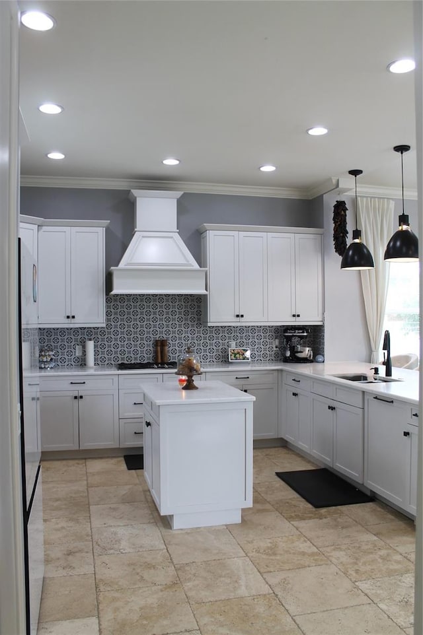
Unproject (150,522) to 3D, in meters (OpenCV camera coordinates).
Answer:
(-0.43, 1.43, 3.77)

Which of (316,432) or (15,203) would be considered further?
(316,432)

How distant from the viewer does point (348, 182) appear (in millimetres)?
5793

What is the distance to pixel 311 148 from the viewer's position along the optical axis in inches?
183

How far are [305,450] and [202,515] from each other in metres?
1.84

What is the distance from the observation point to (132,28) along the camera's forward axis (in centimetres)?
270

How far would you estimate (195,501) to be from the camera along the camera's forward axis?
3.62 meters

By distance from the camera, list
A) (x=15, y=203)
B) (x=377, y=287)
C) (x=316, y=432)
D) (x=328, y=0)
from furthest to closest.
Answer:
(x=377, y=287), (x=316, y=432), (x=328, y=0), (x=15, y=203)

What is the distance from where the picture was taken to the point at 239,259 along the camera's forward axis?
589 centimetres

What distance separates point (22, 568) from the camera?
137 cm

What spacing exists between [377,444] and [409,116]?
95.0 inches

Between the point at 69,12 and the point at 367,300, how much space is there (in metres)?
4.45

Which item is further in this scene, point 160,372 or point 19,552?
point 160,372

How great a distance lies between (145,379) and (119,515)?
172cm

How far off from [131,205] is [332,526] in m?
3.82

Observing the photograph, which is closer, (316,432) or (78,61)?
(78,61)

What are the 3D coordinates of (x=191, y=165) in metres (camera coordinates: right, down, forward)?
(-0.19, -1.46, 5.18)

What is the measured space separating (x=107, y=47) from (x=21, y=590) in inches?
103

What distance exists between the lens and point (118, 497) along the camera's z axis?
428 centimetres

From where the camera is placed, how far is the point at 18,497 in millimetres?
1314

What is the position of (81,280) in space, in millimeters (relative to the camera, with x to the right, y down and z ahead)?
(-1321, -373, 5496)

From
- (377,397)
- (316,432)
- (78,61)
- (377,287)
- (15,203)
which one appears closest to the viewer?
(15,203)

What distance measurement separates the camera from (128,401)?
5.39 metres
